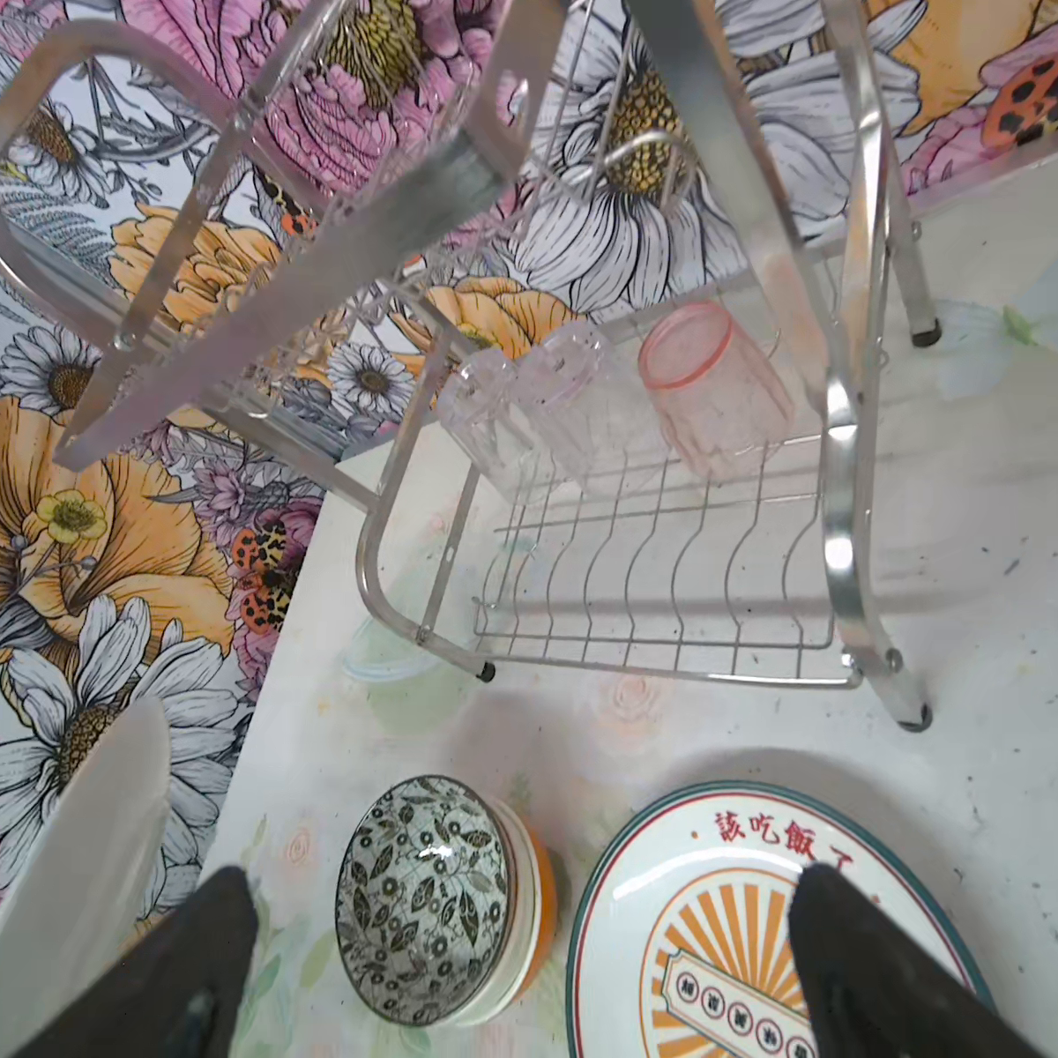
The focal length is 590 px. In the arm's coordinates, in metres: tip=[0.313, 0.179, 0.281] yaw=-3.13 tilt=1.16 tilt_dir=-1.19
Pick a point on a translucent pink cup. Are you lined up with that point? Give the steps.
Translucent pink cup: pixel (711, 383)
Where the gripper would land if it went straight down: (887, 933)
Gap right in the picture ≈ 0.011 m (as if seen from straight overhead; perspective puts the point's pixel left of the landing spot)
Gap up in the picture ≈ 0.231 m
Picture right, in the arm's axes = (cos(yaw), sin(yaw)) = (cos(-3.13), sin(-3.13)) = (-1.000, -0.012)
Picture up, in the arm's axes = (-sin(yaw), cos(yaw)) = (0.012, -1.000)
Move = gap right * picture right + gap up * picture up = 0.011 * (-1.000, -0.012) + 0.231 * (0.012, -1.000) = (-0.008, -0.231) m
New position = tip + move = (0.313, 0.179) + (-0.008, -0.231) = (0.305, -0.052) m
Length of the move = sqrt((-0.008)^2 + (-0.231)^2) = 0.231 m
Lined up (within 0.02 m)? 0.231 >= 0.02, so no
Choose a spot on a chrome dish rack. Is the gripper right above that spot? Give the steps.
Chrome dish rack: pixel (582, 600)
Where the gripper would land if it went straight down: (887, 933)
Gap right in the picture ≈ -0.155 m
Gap up in the picture ≈ 0.218 m
Picture right, in the arm's axes = (cos(yaw), sin(yaw)) = (cos(-3.13), sin(-3.13)) = (-1.000, -0.012)
Picture up, in the arm's axes = (-sin(yaw), cos(yaw)) = (0.012, -1.000)
Move = gap right * picture right + gap up * picture up = -0.155 * (-1.000, -0.012) + 0.218 * (0.012, -1.000) = (0.158, -0.216) m
New position = tip + move = (0.313, 0.179) + (0.158, -0.216) = (0.471, -0.037) m
Length of the move = sqrt(0.158^2 + (-0.216)^2) = 0.268 m
Lined up (within 0.02 m)? 0.268 >= 0.02, so no
